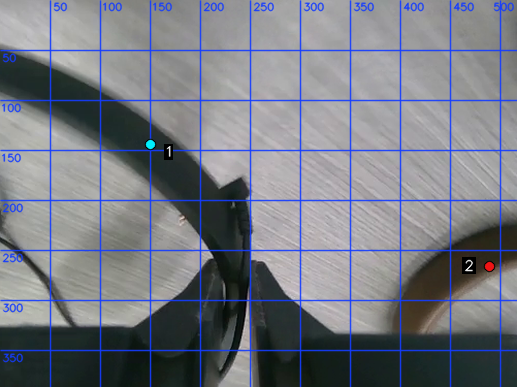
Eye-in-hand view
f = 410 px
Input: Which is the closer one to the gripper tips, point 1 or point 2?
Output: point 1
